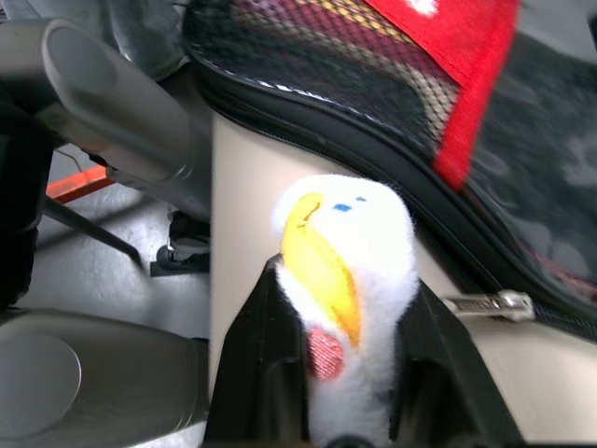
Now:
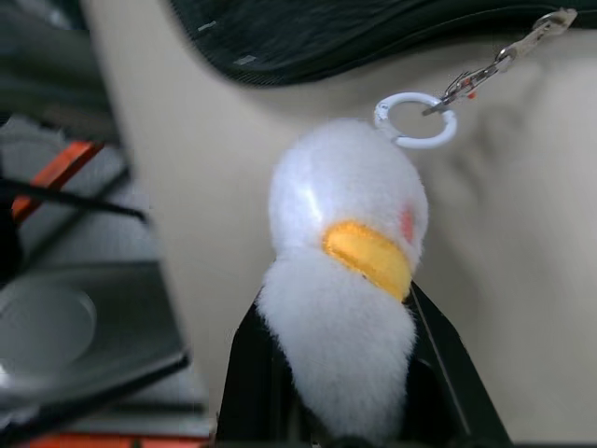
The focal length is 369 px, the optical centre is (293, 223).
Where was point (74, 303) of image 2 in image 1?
[65, 360]
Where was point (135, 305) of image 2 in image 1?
[126, 376]
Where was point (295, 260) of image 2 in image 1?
moved
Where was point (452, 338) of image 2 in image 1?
on the gripper
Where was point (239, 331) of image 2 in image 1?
on the gripper
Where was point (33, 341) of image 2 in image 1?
[3, 395]
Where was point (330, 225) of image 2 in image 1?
moved
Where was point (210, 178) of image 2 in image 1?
hidden
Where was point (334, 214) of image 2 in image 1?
moved
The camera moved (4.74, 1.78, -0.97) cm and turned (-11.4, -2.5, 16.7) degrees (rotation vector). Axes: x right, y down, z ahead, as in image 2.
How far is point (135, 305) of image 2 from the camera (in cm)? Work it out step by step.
Same point in image 1: (126, 376)
Lens distortion: small
Corrected for the turn = (126, 376) rotated by (11.4, 2.5, -16.7) degrees = (192, 330)
Disparity in x = 192 - 135 = 57 px
Pixels from centre = 192 - 293 = -101 px
Depth = (focal length * move right - pixels from centre * move ahead) / disparity = (369 * 4.74 - (-101) * (-0.97)) / 57 = (1749.06 - 97.97) / 57 = 1651.09 / 57 = 29.0 cm
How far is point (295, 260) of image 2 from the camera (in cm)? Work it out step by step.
Same point in image 1: it moved, so can't triangulate
Estimated depth: about 6.7 cm
